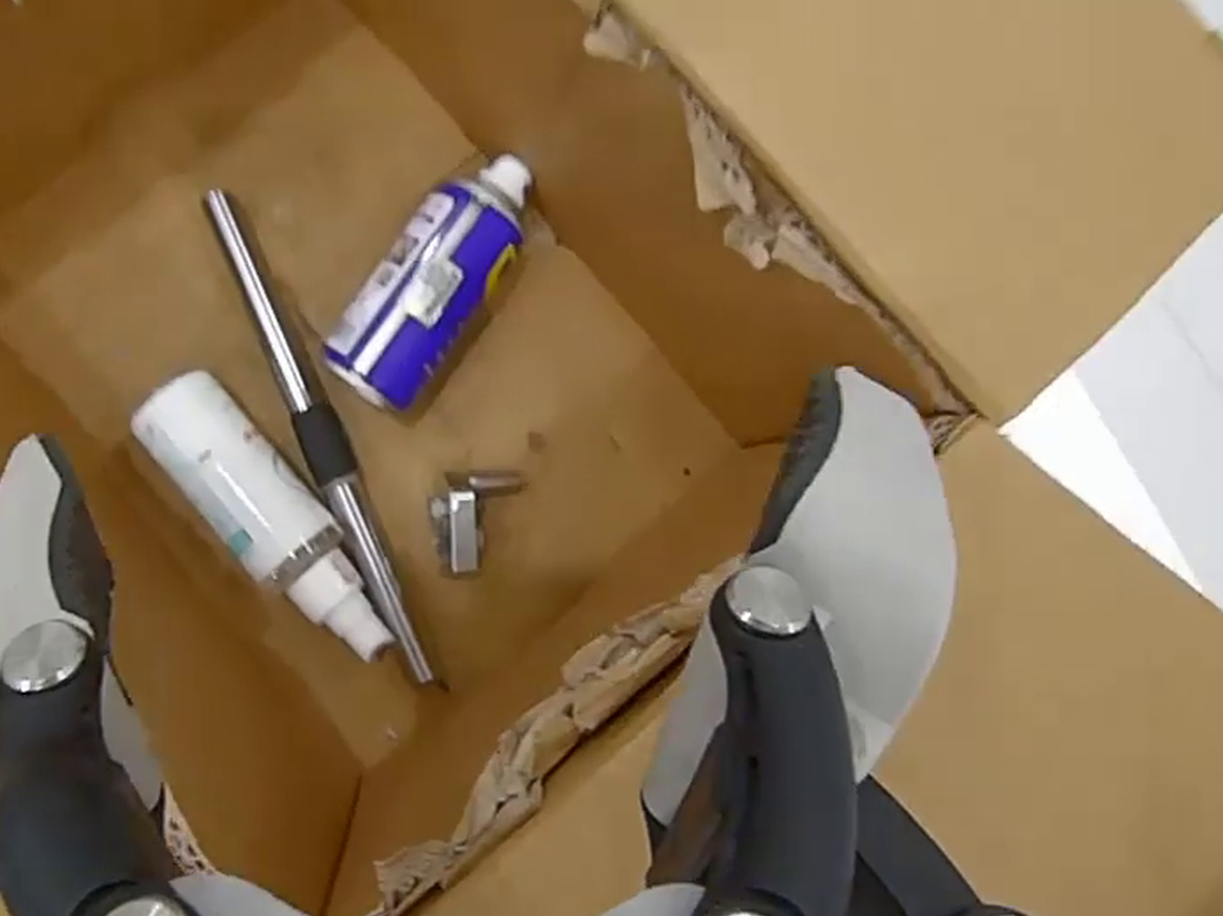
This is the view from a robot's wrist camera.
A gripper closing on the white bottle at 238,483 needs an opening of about 4 centimetres.
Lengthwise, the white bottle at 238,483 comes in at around 13 centimetres.
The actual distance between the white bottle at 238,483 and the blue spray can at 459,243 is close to 12 centimetres.
